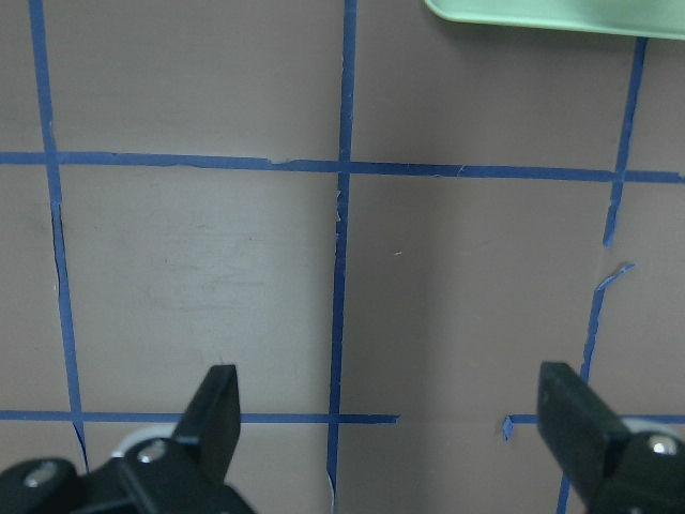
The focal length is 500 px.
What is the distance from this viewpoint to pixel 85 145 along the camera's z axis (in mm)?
403

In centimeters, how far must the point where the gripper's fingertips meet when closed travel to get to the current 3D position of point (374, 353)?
30.6

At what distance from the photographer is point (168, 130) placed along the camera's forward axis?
40.4 centimetres

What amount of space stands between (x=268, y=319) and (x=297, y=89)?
0.198m

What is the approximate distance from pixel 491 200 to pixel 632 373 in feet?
0.733

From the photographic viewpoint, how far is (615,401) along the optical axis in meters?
0.486

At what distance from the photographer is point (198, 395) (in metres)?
0.124

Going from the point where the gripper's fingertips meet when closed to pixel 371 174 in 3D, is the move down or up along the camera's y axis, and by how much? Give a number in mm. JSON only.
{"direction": "up", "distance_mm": 107}

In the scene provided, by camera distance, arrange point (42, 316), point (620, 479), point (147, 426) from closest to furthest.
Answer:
point (620, 479) < point (42, 316) < point (147, 426)

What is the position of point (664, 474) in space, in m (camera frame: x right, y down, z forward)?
(0.057, 0.040, 0.090)

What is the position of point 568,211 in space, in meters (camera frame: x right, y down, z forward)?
(0.190, -0.038, 0.438)

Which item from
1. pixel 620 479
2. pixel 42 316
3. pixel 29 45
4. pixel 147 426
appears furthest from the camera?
pixel 147 426

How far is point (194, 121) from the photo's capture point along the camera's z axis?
0.403 m

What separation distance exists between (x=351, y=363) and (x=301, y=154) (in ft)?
0.634

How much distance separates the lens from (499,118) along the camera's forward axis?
0.415m

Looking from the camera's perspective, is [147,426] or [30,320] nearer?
[30,320]

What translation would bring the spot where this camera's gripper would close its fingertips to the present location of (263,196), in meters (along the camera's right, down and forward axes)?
(-0.085, -0.088, 0.261)

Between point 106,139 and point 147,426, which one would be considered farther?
point 147,426

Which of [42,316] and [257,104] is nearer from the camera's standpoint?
[257,104]

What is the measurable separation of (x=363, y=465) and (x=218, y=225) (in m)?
0.269

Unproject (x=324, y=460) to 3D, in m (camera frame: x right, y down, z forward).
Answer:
(-0.026, 0.199, 0.484)

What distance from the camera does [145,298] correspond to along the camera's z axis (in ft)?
1.428

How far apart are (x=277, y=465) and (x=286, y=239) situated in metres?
0.223

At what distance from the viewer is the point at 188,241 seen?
0.426m

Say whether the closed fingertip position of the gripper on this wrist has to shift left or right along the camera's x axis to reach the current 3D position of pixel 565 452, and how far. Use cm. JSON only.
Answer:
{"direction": "right", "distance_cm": 4.3}

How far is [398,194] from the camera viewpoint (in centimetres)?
42.6

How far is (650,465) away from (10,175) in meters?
0.469
